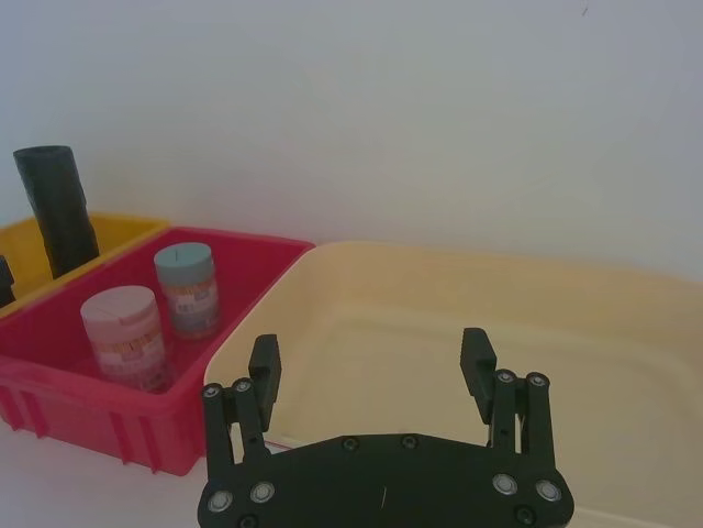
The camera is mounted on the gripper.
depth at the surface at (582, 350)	37.0 centimeters
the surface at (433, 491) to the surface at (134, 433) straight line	22.2 centimeters
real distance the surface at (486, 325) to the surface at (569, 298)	7.5 centimeters
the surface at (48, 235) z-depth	40.4 centimeters
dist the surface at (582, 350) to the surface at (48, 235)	49.7 centimeters
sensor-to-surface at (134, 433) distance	25.8 centimeters
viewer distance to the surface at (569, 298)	37.2 centimeters
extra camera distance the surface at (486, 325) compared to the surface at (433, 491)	30.1 centimeters
